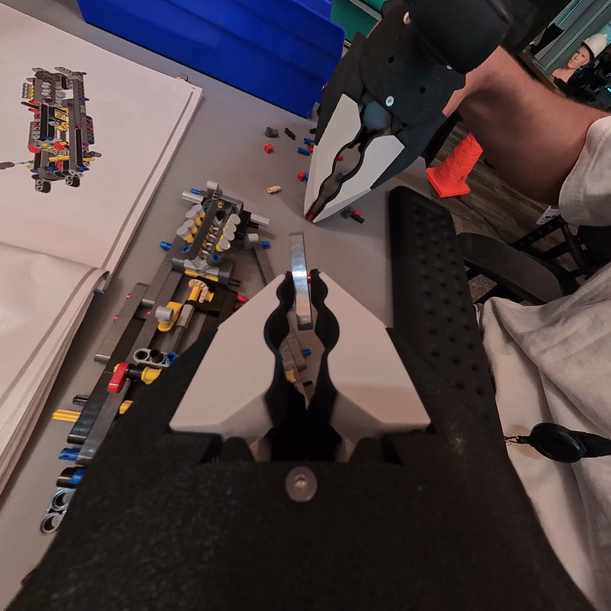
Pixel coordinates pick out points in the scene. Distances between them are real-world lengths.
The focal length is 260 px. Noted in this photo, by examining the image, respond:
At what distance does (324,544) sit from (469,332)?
0.266 metres

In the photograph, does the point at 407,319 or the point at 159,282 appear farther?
the point at 407,319

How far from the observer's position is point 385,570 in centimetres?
4.0

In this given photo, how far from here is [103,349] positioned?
0.483 feet

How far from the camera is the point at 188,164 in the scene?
0.244 metres

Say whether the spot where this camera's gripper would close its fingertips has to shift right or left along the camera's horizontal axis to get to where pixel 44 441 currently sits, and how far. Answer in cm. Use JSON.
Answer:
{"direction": "left", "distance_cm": 12.9}

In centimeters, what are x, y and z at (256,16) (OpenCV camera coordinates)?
(-5.2, -30.5, 27.0)

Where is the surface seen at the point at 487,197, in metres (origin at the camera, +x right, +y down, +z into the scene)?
(1.679, -0.999, 2.371)

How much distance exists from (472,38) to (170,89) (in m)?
0.297

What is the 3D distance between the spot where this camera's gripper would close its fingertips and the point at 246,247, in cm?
8.8

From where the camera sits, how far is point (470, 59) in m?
0.120

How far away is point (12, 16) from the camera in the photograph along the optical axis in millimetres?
240

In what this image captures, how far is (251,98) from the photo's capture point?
337 mm

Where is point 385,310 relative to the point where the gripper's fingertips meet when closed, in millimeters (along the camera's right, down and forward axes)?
(79, 20, 102)

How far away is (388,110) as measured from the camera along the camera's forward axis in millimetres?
201

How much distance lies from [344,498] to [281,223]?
0.240 metres

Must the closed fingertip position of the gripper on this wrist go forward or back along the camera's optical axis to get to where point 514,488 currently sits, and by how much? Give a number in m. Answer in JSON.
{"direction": "back", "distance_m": 0.099}

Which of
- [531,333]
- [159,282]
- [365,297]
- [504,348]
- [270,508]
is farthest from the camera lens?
[504,348]

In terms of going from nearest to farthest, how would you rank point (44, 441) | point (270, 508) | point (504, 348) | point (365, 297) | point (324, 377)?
point (270, 508) < point (324, 377) < point (44, 441) < point (365, 297) < point (504, 348)

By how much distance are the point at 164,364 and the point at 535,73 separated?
13.163 feet

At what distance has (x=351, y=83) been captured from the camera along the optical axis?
0.630ft

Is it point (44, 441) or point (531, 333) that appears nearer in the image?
point (44, 441)

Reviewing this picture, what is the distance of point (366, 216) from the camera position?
315mm

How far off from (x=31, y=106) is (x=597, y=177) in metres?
0.539

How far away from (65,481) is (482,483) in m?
0.159

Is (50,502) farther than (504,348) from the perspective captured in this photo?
No

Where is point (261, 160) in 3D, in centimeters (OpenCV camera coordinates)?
(-4.9, -16.3, 28.7)
